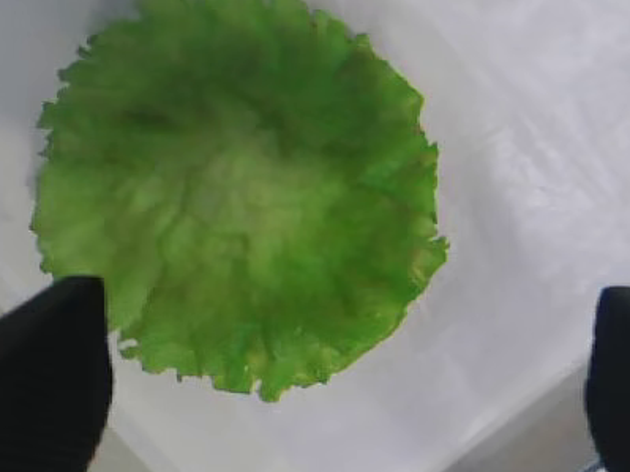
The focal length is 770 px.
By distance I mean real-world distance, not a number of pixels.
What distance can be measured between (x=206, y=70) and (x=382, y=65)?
0.050 m

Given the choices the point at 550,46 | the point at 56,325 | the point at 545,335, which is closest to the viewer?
the point at 56,325

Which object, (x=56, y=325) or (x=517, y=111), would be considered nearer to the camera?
(x=56, y=325)

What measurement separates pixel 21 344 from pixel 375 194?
13.3 cm

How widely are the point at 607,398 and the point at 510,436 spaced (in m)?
0.139

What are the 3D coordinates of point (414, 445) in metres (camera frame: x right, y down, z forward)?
(0.032, 0.067, 0.253)

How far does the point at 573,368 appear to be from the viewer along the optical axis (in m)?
0.238

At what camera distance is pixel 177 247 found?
8.93 inches

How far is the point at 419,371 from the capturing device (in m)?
0.246

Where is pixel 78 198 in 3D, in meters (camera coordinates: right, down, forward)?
(-0.068, -0.011, 0.226)

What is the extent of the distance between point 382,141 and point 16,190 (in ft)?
0.396

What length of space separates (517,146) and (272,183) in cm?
7.3

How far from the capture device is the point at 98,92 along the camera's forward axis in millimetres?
218

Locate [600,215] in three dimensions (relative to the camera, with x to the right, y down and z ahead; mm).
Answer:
(85, -6, 226)

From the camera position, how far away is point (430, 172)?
8.51 inches

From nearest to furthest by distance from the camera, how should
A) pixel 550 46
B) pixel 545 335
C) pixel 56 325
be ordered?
pixel 56 325 < pixel 550 46 < pixel 545 335

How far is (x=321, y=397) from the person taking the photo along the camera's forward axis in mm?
253

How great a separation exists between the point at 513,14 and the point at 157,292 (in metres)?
0.131

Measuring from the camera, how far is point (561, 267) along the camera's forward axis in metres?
0.231

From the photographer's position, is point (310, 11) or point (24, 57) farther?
point (24, 57)

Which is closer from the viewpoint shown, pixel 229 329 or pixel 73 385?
pixel 73 385

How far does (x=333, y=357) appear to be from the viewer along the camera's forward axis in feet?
0.737

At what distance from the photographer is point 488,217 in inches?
9.08
